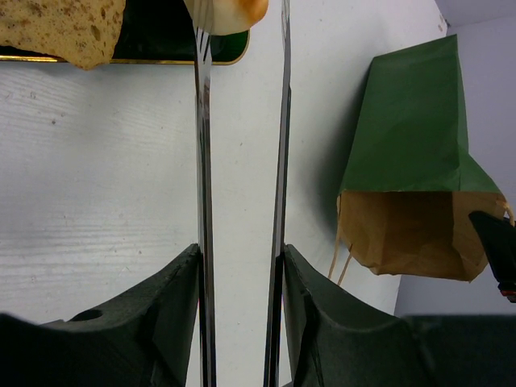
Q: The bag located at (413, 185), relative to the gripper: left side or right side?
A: Right.
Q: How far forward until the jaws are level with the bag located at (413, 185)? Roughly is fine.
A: 0.13 m.
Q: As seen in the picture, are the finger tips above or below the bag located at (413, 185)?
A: Below.
